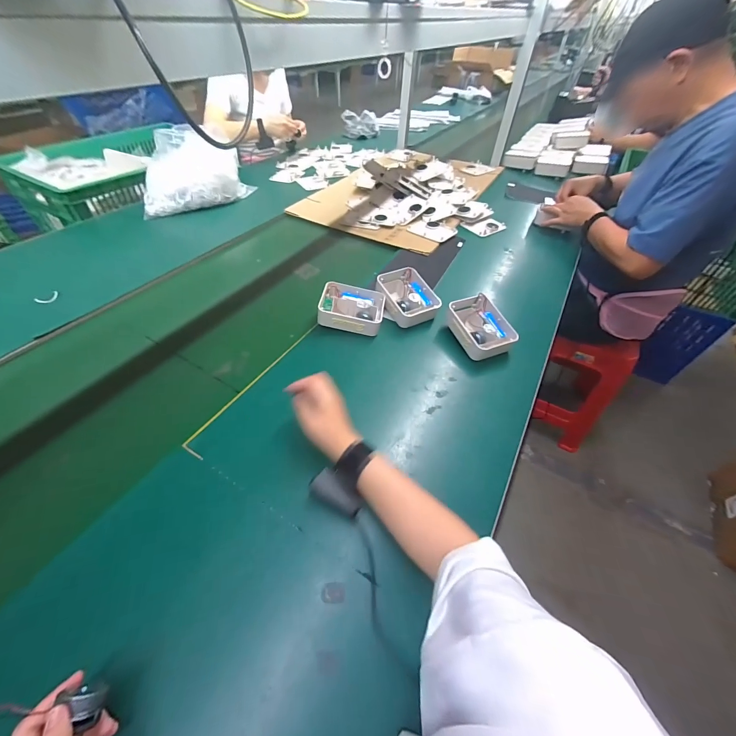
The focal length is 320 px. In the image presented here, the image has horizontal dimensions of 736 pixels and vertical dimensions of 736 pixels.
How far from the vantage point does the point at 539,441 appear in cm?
129.3

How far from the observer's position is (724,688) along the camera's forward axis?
0.804 m

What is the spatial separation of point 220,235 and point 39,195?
0.501 metres

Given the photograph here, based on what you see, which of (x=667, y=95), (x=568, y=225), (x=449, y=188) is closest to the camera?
(x=667, y=95)

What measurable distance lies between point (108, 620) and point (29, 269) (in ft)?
3.031

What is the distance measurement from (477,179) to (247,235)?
875mm

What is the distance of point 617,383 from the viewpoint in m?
1.009

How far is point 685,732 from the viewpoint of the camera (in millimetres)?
797

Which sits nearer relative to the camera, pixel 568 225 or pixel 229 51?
pixel 229 51

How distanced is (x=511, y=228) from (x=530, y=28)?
66.6 cm

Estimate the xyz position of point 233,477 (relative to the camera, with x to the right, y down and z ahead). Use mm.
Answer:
(-189, 154, 453)

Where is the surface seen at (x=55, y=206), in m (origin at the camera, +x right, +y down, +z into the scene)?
(-0.912, -0.470, 0.936)

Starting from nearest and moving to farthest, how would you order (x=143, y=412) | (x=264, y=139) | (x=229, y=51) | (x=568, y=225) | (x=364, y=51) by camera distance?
(x=229, y=51) → (x=364, y=51) → (x=143, y=412) → (x=568, y=225) → (x=264, y=139)

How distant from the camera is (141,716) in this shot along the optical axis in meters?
0.308

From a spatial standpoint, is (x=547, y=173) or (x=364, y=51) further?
(x=547, y=173)

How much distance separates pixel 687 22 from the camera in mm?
673

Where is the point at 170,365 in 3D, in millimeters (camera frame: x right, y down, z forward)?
(-365, -5, 592)

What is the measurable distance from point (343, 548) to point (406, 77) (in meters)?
1.597

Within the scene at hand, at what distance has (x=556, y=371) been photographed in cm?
129.3

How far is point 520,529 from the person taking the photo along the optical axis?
3.621ft

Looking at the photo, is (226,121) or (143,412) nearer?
(143,412)

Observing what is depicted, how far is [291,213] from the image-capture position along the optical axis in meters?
0.978

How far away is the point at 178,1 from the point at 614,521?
1.559 metres
